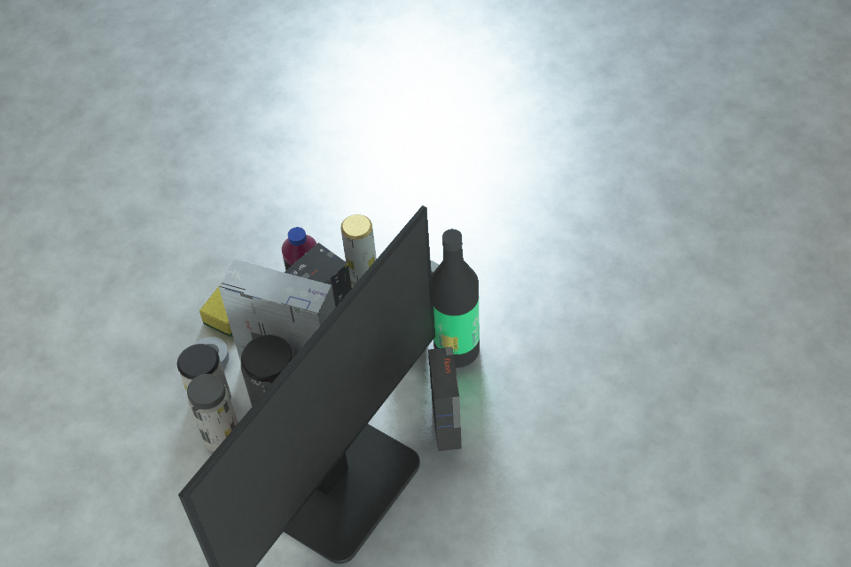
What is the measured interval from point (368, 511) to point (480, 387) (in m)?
0.283

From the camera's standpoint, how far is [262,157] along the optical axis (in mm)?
2427

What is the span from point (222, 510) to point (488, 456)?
0.513 metres

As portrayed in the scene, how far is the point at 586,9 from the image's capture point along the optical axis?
103.30 inches

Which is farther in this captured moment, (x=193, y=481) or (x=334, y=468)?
(x=334, y=468)

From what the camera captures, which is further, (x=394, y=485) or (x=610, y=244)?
(x=610, y=244)

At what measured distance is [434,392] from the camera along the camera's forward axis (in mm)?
1928

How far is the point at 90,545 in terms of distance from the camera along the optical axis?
77.94 inches

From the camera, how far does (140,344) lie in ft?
7.192

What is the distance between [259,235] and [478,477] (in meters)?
0.617

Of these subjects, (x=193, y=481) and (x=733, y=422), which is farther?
(x=733, y=422)

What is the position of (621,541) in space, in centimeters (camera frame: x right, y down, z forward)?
(29.3, 38.6, 194.6)

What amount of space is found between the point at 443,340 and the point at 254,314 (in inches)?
11.99

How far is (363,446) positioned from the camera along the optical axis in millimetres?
2049

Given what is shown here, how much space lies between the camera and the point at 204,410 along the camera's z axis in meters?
1.957

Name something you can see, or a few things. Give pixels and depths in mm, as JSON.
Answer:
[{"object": "box", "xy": [445, 399], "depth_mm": 1922}, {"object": "monitor", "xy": [324, 425], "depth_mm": 1837}]

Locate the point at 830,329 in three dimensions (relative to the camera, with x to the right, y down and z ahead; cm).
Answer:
(66.8, 7.5, 215.2)

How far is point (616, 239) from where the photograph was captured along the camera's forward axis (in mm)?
2279
